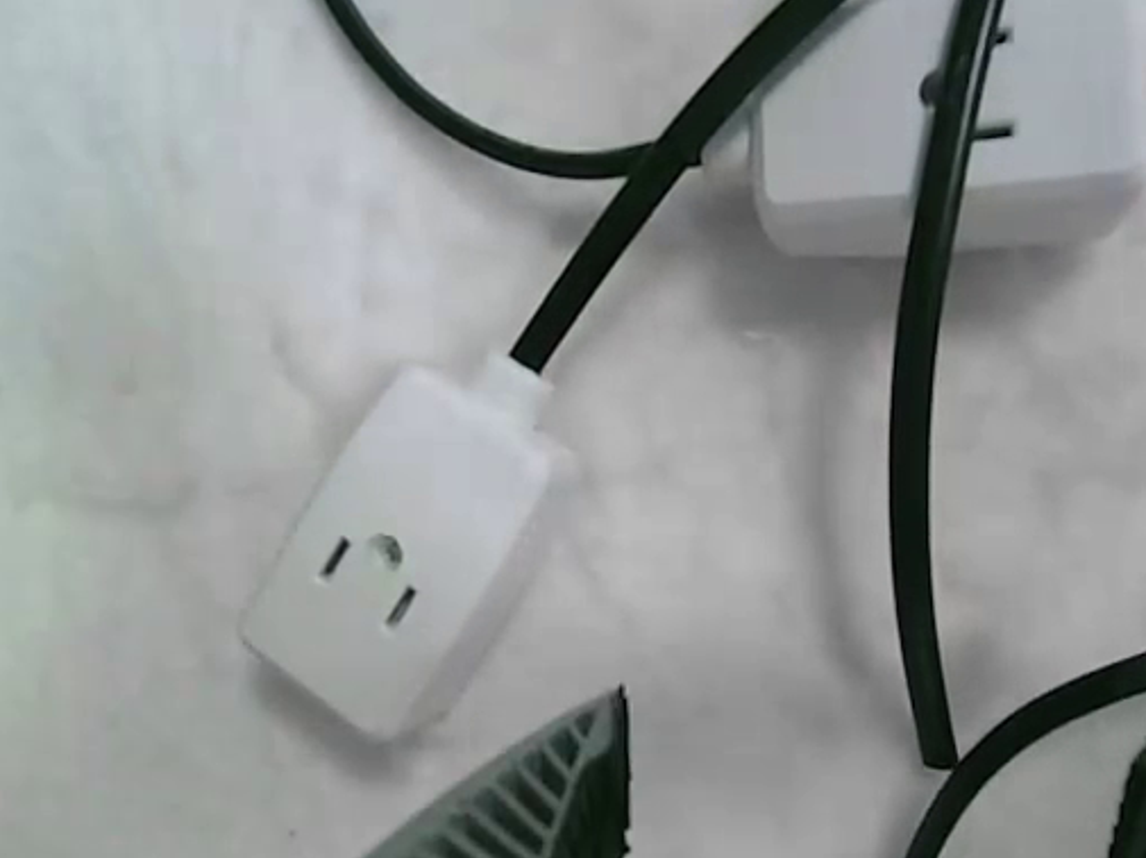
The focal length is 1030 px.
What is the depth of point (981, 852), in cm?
13.6
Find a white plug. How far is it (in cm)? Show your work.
Pixel: (402, 570)
Edges: (321, 700), (526, 371)
Apparent size = √((526 - 321)² + (700 - 371)²) = 388 px
Actual size ≈ 4.9 cm
Distance = focal length · actual size / apparent size = 1030 · 4.9 / 388 = 13.0 cm
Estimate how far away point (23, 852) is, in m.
0.158
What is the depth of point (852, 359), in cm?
13.3
